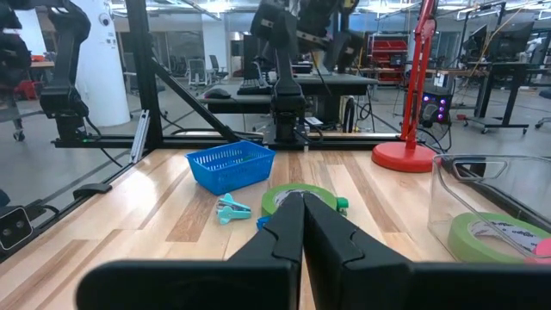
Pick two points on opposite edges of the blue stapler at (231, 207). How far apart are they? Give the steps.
Real span ~ 4.5 cm
Edges: (216, 211), (243, 204)
Span in pixels = sqrt((243 - 216)**2 + (211 - 204)**2) = 28 px
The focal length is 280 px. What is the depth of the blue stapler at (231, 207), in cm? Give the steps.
Depth = focal length * real span / span in pixels = 280 * 4.5 / 28 = 45.0 cm
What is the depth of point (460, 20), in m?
4.273
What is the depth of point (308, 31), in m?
0.466
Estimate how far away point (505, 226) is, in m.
0.384
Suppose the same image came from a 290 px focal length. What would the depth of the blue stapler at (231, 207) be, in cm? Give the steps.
Depth = focal length * real span / span in pixels = 290 * 4.5 / 28 = 46.6 cm
